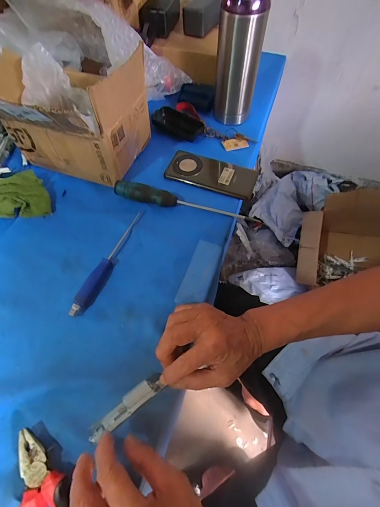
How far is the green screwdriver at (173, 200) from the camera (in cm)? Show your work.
Opposite edges: (113, 186), (261, 223)
Actual span across the line of sight ≈ 25.6 cm
Apparent span = √((261 - 113)² + (223 - 186)²) = 153 px
Focal length ≈ 260 px
Distance from the camera = focal length × actual span / apparent span = 260 × 25.6 / 153 = 43.5 cm
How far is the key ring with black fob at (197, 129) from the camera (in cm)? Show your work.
Opposite edges: (156, 110), (247, 143)
Actual span across the line of sight ≈ 20.1 cm
Apparent span = √((247 - 156)² + (143 - 110)²) = 97 px
Distance from the camera = focal length × actual span / apparent span = 260 × 20.1 / 97 = 53.9 cm
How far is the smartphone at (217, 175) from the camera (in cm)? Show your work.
Opposite edges: (168, 164), (254, 187)
Actual span across the line of sight ≈ 16.5 cm
Apparent span = √((254 - 168)² + (187 - 164)²) = 89 px
Distance from the camera = focal length × actual span / apparent span = 260 × 16.5 / 89 = 48.2 cm
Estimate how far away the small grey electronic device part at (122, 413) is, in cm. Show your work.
Opposite edges: (89, 437), (160, 377)
Actual span across the line of sight ≈ 10.8 cm
Apparent span = √((160 - 89)² + (437 - 377)²) = 93 px
Distance from the camera = focal length × actual span / apparent span = 260 × 10.8 / 93 = 30.2 cm
